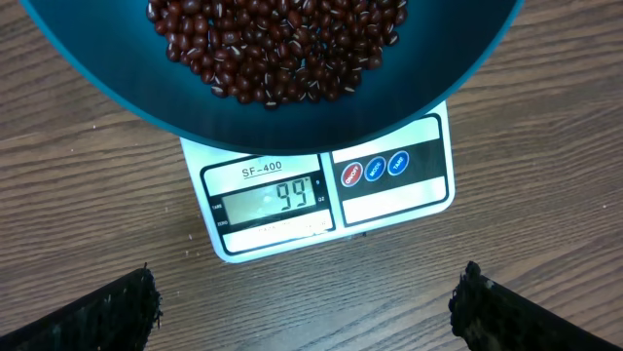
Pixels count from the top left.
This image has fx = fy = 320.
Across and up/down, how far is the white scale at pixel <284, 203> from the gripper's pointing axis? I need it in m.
Shift 0.016 metres left and 0.024 metres down.
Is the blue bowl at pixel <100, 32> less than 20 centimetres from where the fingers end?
yes
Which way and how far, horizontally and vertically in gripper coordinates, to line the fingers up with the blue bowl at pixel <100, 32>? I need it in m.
Move 0.075 metres left and 0.069 metres up.
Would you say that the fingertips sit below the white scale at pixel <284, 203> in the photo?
Yes.
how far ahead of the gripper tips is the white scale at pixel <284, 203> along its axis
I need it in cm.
Around 9.0 centimetres forward.
